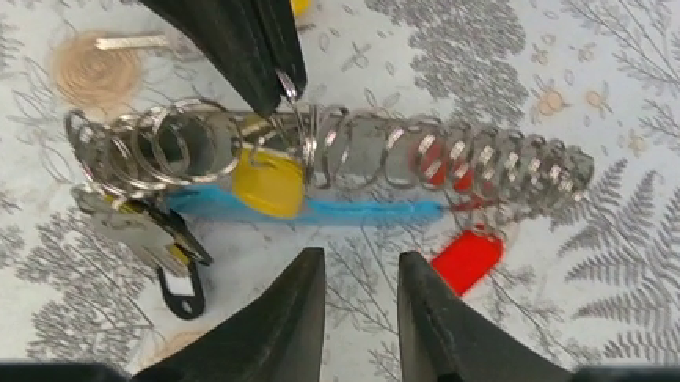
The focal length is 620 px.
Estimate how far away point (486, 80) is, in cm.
31.9
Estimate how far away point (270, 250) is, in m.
0.27
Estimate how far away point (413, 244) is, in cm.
28.5
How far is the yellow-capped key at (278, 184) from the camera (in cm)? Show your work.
Actual span: about 1.9 cm
Edge pixels: (235, 170), (303, 193)
Span in pixels = sqrt((303 - 235)^2 + (193 - 170)^2) = 72 px
Distance from the camera = focal length * actual span / span in pixels = 620 * 1.9 / 72 = 16.4 cm
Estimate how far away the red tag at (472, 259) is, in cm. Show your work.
Actual span: about 2.2 cm
Edge pixels: (452, 240), (487, 274)
Span in pixels = sqrt((487 - 452)^2 + (274 - 240)^2) = 49 px
Distance from the camera = focal length * actual span / span in pixels = 620 * 2.2 / 49 = 27.8 cm
